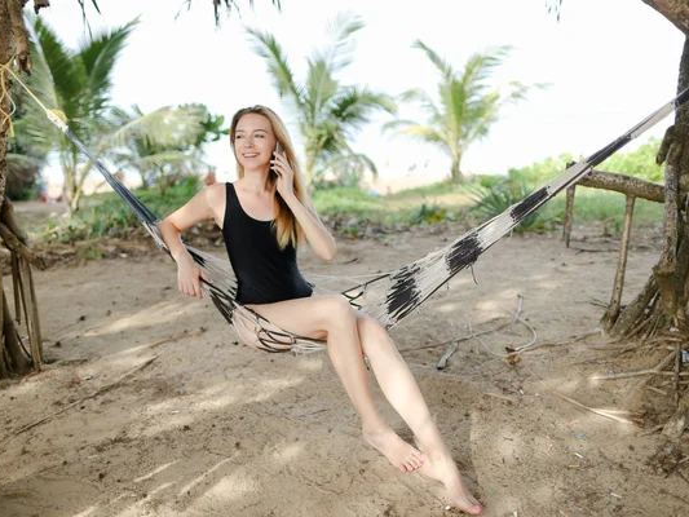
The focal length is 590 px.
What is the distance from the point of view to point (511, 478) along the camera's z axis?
1.64 meters

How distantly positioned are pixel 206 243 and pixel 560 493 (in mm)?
3561

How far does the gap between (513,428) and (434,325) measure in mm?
845

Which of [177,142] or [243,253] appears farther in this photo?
[177,142]

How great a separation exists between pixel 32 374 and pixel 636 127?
2.30m

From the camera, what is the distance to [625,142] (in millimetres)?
1722

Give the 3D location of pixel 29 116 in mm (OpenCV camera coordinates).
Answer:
(-3122, -1401, 5795)

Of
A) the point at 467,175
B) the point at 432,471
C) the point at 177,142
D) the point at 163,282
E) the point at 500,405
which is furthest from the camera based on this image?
the point at 467,175

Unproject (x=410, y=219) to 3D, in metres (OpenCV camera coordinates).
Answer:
(0.60, -0.36, 5.43)

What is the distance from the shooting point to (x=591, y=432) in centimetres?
180

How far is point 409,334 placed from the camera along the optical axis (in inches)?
101

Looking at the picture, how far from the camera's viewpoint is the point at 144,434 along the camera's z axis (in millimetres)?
1878

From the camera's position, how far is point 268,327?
1.63 metres

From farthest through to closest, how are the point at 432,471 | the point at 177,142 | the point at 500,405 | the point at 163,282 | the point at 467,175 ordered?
1. the point at 467,175
2. the point at 177,142
3. the point at 163,282
4. the point at 500,405
5. the point at 432,471

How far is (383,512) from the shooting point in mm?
1513

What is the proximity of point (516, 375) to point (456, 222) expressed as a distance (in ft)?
10.1

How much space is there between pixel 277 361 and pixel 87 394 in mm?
711

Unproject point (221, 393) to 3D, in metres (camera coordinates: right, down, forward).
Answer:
(-0.44, 0.49, 2.12)

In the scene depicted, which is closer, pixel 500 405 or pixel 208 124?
pixel 500 405

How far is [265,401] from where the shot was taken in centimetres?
207

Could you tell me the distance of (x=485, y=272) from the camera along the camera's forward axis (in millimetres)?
3324

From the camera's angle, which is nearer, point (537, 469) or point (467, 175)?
point (537, 469)

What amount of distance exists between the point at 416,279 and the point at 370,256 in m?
2.26
